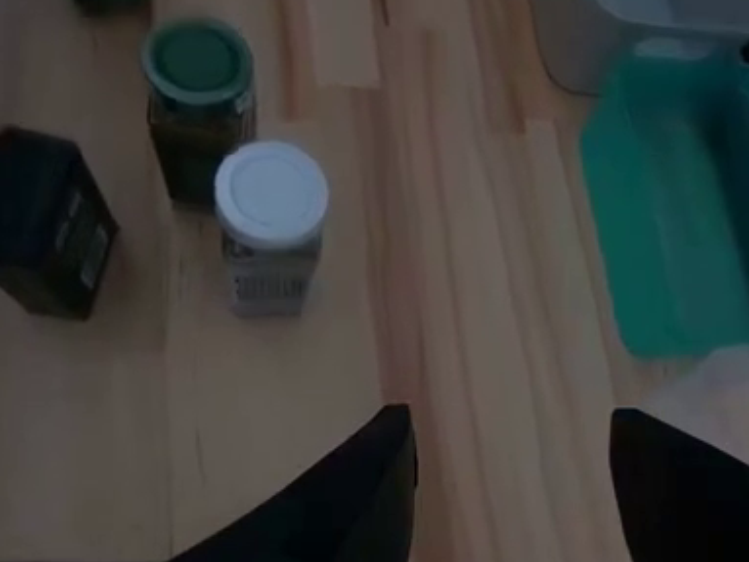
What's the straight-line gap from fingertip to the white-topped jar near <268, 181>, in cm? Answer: About 19.0 cm from the white-topped jar near <268, 181>.
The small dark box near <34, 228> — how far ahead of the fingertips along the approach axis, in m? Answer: Still 0.152 m.
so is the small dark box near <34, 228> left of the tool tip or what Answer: yes
